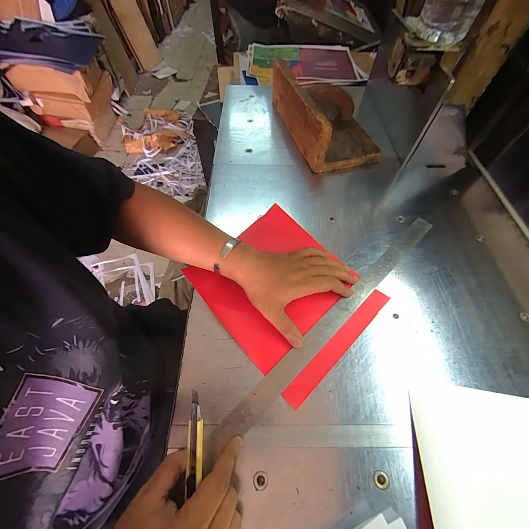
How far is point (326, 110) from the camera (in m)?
0.527
